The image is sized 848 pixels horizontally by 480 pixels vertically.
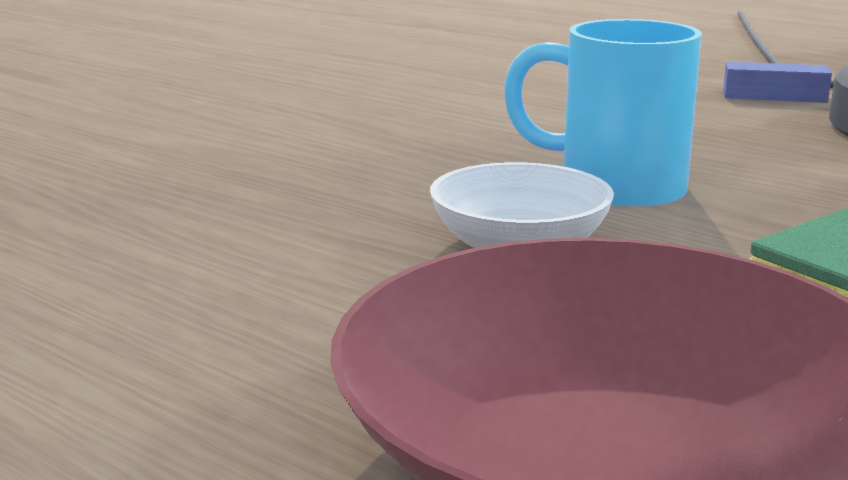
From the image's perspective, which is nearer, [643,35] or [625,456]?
[625,456]

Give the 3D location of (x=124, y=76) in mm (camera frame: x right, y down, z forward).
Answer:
(-230, -126, 844)

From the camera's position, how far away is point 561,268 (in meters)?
0.416

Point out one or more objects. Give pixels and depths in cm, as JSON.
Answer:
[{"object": "bowl", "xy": [520, 202], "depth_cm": 54.4}, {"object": "block", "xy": [777, 82], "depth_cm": 76.4}]

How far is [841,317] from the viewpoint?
0.365 meters

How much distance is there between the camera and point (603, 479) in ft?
1.088

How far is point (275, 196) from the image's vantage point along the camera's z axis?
0.584 m

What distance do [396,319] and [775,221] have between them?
0.253m

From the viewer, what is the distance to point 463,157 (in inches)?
25.50

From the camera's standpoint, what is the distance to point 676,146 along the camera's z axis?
564 millimetres

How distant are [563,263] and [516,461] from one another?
3.90 inches

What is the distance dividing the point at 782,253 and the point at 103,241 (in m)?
0.309

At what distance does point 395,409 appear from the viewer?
0.344m

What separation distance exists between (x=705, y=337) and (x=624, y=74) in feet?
0.623

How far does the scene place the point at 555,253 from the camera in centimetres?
41.6

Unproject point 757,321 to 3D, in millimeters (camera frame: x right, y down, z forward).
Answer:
(118, 29, 388)

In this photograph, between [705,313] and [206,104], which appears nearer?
[705,313]

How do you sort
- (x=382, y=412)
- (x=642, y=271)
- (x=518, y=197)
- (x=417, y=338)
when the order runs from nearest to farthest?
(x=382, y=412) → (x=417, y=338) → (x=642, y=271) → (x=518, y=197)
